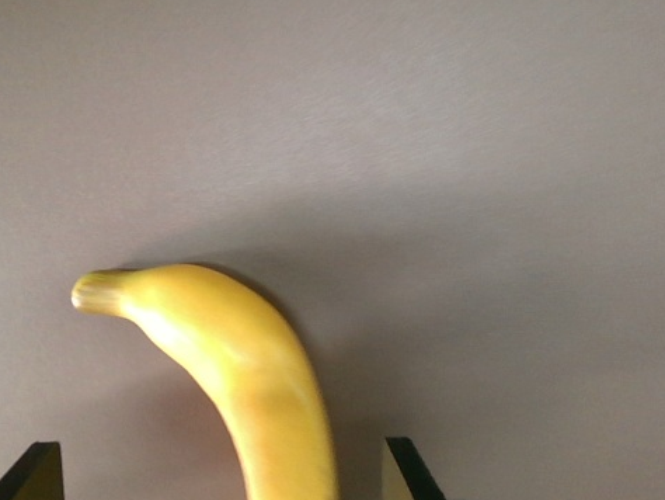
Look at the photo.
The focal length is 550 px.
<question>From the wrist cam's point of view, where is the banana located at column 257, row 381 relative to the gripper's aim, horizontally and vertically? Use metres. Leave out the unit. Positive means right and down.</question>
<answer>[0.009, -0.012]</answer>
